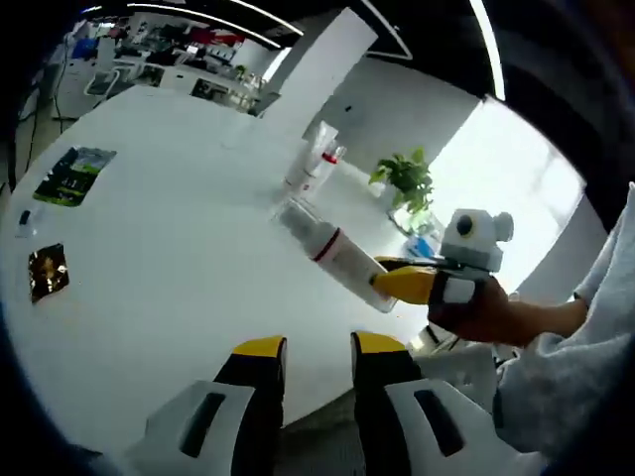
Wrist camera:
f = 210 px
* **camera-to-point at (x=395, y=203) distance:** 40in
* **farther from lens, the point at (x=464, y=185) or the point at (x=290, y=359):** the point at (x=464, y=185)
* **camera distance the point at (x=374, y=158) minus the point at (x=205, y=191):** 95in
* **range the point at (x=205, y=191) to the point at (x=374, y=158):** 110in
